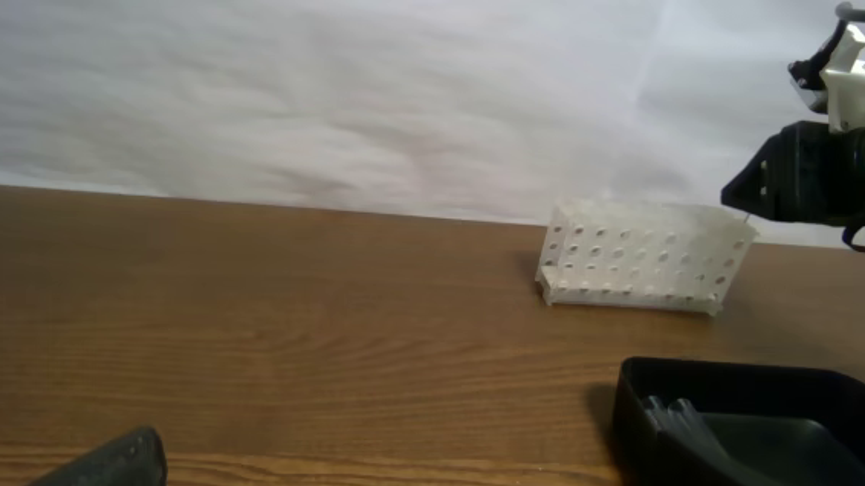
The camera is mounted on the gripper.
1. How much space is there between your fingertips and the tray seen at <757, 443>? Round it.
14 inches
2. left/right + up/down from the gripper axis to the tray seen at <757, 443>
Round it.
right by 9 inches, down by 7 inches
